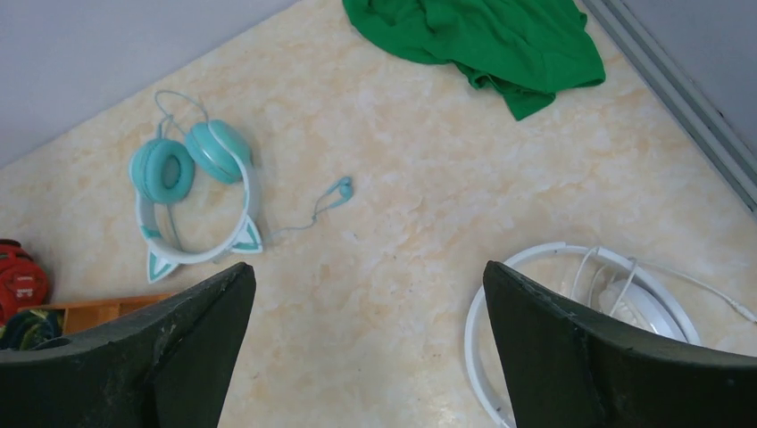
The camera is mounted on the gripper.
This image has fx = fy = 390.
Input: Cropping away the upper part of the picture bit by bit, which of the headphones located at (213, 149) or the pointed cat ear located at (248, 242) is the last to remain? Format: JSON
Output: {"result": "the pointed cat ear"}
Input: If the robot must leave behind whichever item appears nearer the top of the photo, which of the headphones or the pointed cat ear does it take? Format: JSON
Output: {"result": "the pointed cat ear"}
Input: Sliding the camera sideways to centre the pointed cat ear, which way should it move, left or right? Format: JSON
Output: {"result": "left"}
